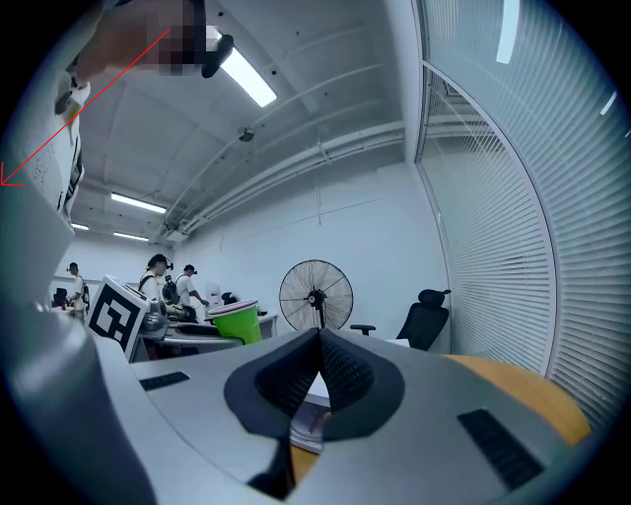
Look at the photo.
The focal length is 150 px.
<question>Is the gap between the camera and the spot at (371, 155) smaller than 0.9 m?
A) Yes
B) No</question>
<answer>B</answer>
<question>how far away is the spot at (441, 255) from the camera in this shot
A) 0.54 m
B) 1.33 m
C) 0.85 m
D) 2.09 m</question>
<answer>B</answer>
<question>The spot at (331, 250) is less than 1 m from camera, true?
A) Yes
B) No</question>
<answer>B</answer>
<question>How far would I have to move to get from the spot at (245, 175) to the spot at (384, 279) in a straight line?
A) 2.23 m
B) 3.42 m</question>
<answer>B</answer>
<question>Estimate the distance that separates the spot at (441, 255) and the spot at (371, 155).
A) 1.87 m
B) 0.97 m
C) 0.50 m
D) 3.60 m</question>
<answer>A</answer>
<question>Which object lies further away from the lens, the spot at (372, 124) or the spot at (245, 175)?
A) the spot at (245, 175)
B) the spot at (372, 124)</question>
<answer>A</answer>
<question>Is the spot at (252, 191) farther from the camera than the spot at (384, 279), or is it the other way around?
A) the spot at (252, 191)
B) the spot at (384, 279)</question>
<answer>A</answer>
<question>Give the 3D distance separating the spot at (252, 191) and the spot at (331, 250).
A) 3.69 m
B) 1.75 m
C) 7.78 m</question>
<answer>B</answer>
